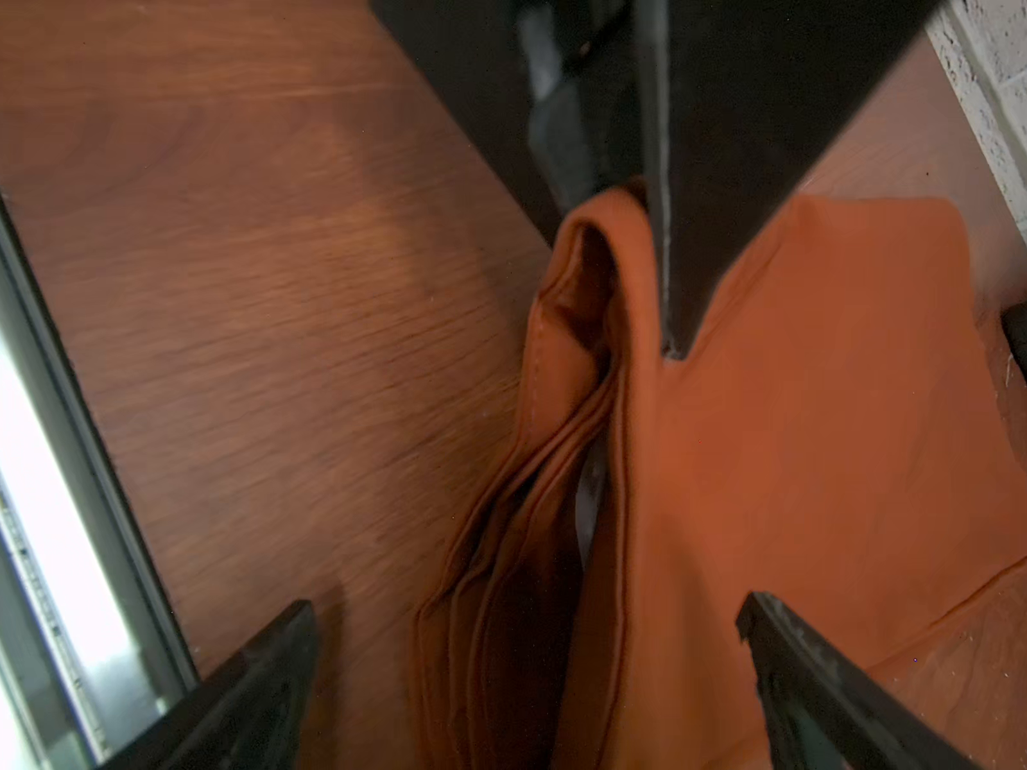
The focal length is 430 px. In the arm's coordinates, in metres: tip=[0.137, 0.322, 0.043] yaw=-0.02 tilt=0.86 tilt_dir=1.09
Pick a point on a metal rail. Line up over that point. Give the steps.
Metal rail: at (29, 533)
Spot straight below the gripper: (496, 604)
Error right in the picture ≈ -0.097 m
Error up in the picture ≈ 0.018 m
Picture right, in the arm's axes = (cos(yaw), sin(yaw)) = (cos(-0.02), sin(-0.02)) = (1.000, -0.020)
Picture up, in the arm's axes = (-sin(yaw), cos(yaw)) = (0.020, 1.000)
Move = error right * picture right + error up * picture up = -0.097 * (1.000, -0.020) + 0.018 * (0.020, 1.000) = (-0.097, 0.020) m
New position = tip + move = (0.137, 0.322) + (-0.097, 0.020) = (0.040, 0.342) m
Length of the move = sqrt((-0.097)^2 + 0.020^2) = 0.099 m
Lined up to begin with (within 0.02 m)? 0.099 >= 0.02, so no
